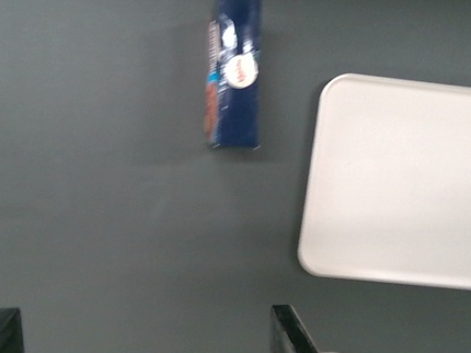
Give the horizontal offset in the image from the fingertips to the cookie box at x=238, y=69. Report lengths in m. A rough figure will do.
Roughly 0.08m right.

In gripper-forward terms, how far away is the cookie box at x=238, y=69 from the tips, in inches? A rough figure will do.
Still 13in.

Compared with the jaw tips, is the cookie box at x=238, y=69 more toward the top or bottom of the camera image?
The cookie box at x=238, y=69 is nearer the top of the camera image than the jaw tips.

